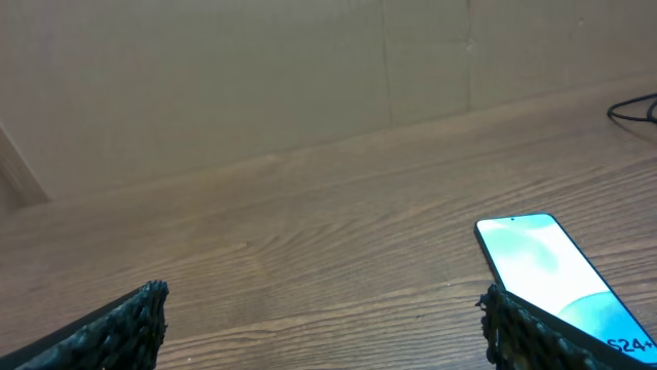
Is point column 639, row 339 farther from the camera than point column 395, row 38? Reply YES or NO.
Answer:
NO.
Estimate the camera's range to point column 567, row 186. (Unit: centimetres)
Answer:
Around 37.9 centimetres.
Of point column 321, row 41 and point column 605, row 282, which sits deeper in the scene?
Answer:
Point column 321, row 41.
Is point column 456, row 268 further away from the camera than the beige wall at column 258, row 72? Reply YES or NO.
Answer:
NO.
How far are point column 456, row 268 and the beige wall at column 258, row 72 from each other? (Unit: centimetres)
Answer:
Around 43.4 centimetres.
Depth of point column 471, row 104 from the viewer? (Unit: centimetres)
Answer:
Around 61.6 centimetres.
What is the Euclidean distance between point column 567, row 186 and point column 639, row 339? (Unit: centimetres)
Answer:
Around 20.1 centimetres.
